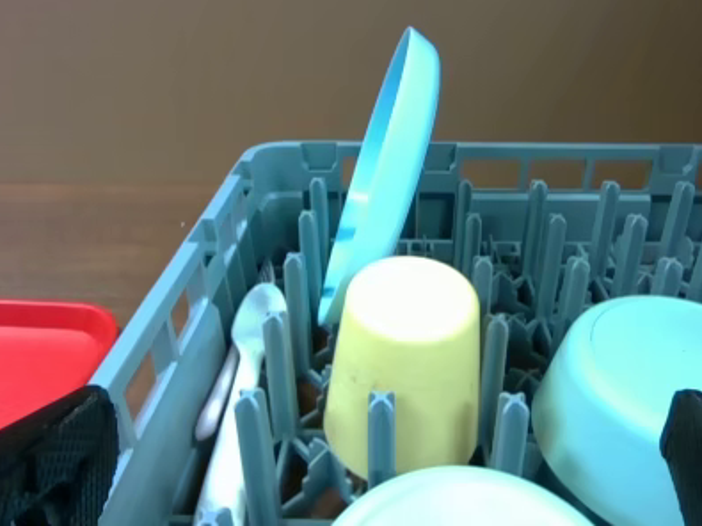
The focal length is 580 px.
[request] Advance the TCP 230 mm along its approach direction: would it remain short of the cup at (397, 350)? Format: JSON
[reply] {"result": false}
